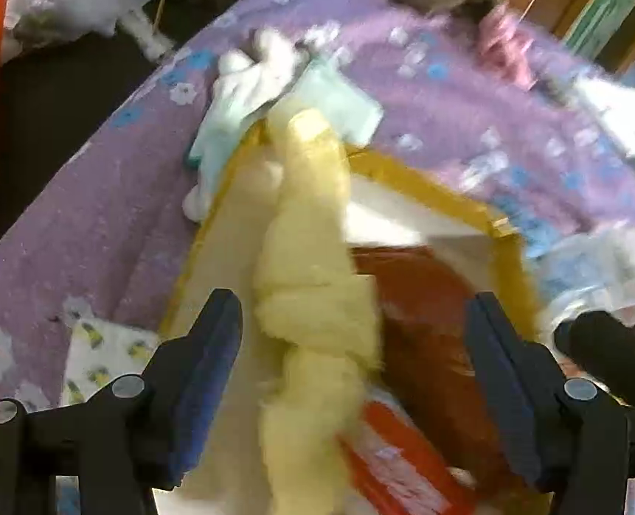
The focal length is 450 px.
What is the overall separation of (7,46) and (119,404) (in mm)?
814

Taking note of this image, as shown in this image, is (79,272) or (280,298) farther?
(79,272)

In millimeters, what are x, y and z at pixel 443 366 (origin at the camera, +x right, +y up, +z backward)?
(55, -50, -193)

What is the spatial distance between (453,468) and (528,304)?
12.1 cm

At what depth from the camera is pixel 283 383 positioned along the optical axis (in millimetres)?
165

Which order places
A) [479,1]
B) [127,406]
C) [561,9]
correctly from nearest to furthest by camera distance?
[127,406]
[479,1]
[561,9]

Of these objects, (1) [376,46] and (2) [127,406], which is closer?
(2) [127,406]

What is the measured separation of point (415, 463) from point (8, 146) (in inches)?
27.48

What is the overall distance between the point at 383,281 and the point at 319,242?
0.048 meters

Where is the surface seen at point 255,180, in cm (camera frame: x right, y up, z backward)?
(-3.2, 3.8, -22.7)

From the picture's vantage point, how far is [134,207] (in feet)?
0.761

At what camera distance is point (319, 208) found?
0.207 m

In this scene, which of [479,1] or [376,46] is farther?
[479,1]

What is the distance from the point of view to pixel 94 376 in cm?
17.0

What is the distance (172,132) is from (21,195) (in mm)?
443

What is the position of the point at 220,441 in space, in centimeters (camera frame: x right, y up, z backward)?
(-4.1, -7.7, -17.5)

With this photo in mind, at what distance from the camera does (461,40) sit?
0.496 meters

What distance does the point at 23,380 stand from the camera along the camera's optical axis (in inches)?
6.68

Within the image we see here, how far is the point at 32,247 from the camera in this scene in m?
0.201

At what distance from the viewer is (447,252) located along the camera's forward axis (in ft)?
0.953

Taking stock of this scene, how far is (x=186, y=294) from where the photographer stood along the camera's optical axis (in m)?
0.171

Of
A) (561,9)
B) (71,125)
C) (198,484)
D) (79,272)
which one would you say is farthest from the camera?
(561,9)

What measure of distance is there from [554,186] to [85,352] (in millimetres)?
401
